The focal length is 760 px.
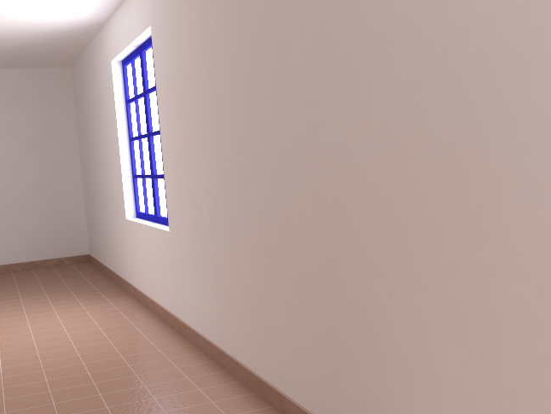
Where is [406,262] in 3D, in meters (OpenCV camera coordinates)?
(0.40, 0.17, 2.32)

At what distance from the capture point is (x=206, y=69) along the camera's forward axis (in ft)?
13.4

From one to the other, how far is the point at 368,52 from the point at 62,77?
7.84 meters

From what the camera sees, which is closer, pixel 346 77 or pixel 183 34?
pixel 346 77

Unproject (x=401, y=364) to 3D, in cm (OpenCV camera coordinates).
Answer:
(40, 50, 242)

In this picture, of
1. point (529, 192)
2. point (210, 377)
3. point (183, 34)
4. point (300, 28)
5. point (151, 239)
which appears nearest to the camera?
point (529, 192)

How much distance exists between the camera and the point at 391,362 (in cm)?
248

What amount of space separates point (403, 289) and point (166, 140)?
3.07m

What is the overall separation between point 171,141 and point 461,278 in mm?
3217

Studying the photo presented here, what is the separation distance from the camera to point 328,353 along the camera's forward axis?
9.66 feet

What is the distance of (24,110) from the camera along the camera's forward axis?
940 cm

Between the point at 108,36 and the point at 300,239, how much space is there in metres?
4.39

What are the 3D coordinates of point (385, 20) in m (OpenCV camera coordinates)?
(0.33, -0.56, 2.28)

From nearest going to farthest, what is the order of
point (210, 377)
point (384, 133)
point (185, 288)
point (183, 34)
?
point (384, 133) < point (210, 377) < point (183, 34) < point (185, 288)

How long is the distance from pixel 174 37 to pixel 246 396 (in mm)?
2221

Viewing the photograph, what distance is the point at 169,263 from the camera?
5424 mm

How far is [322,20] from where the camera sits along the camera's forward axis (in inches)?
106

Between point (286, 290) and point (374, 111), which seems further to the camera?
point (286, 290)

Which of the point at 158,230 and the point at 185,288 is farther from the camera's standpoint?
the point at 158,230

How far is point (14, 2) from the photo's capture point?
18.9 feet

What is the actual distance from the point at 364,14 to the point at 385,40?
0.16 metres

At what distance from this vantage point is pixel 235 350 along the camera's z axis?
4106 mm

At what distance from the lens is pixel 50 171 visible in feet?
31.3
